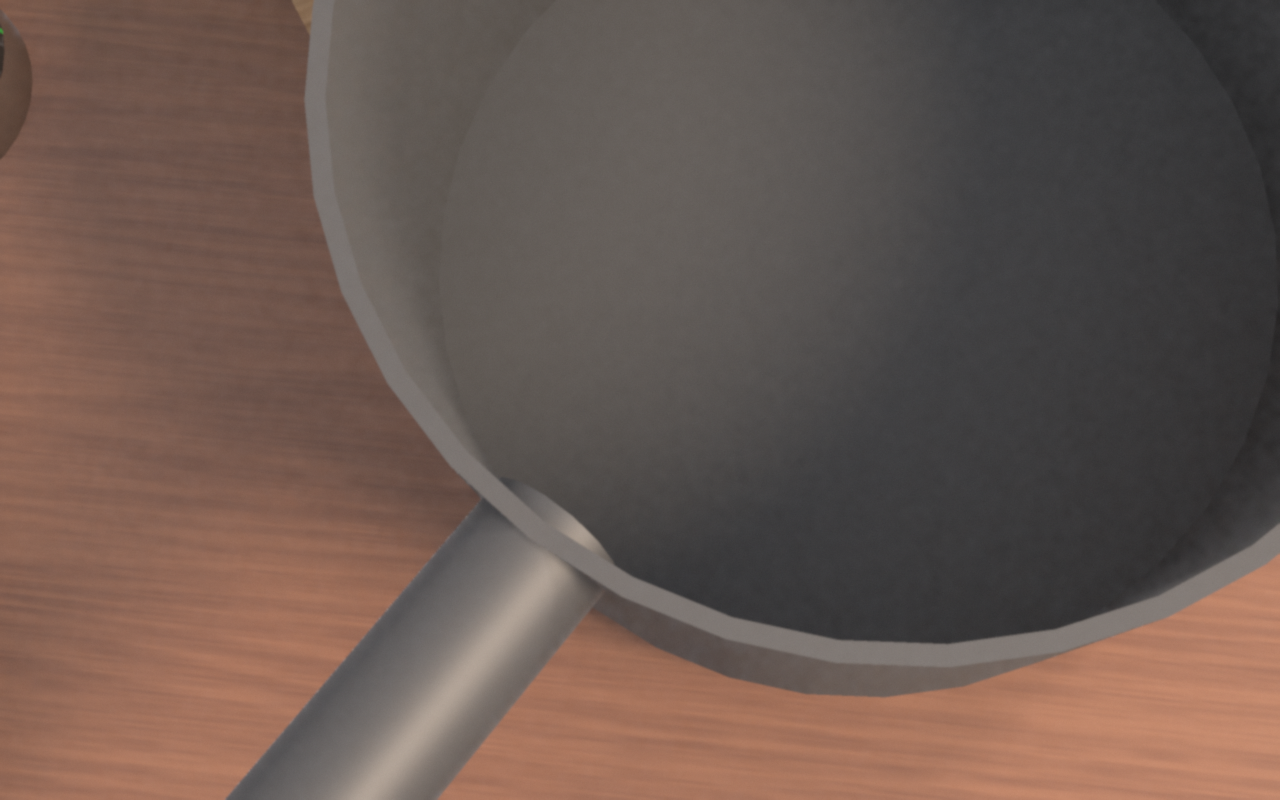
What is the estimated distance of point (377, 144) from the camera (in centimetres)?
29.5

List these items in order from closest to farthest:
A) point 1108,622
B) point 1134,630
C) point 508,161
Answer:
point 1108,622, point 1134,630, point 508,161

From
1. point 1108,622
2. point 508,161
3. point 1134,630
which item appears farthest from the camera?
point 508,161

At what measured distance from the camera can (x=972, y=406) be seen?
13.36 inches

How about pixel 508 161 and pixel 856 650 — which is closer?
pixel 856 650

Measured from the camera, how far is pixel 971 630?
12.99 inches

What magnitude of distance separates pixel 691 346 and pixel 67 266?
12.4 cm

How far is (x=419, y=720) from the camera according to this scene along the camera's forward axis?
9.30 inches

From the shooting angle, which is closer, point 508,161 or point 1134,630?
point 1134,630

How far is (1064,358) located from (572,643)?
106 mm

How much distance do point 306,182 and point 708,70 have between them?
8.2cm

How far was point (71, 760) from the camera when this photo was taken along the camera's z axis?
0.336 metres

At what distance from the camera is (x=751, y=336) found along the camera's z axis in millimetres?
344

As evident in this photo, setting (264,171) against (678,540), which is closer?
(678,540)

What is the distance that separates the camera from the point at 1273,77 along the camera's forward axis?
33.0cm

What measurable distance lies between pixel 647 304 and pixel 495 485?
0.106m

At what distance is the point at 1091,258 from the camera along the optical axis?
34.5 cm

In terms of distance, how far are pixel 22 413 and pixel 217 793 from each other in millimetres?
83

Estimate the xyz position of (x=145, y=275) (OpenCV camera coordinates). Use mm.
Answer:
(-97, -24, 357)

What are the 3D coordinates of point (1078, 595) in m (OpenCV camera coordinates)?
(0.080, 0.035, 0.331)

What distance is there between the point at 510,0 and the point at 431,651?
0.497 ft

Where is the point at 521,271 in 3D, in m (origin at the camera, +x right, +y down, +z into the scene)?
(-0.023, -0.025, 0.349)

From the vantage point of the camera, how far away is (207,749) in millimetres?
335
